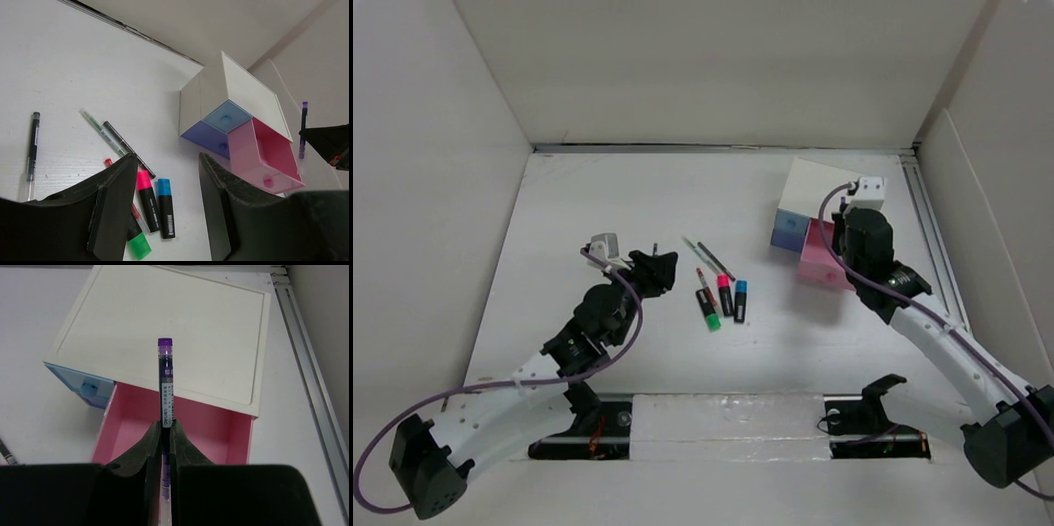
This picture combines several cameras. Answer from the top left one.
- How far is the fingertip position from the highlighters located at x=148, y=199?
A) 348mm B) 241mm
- B
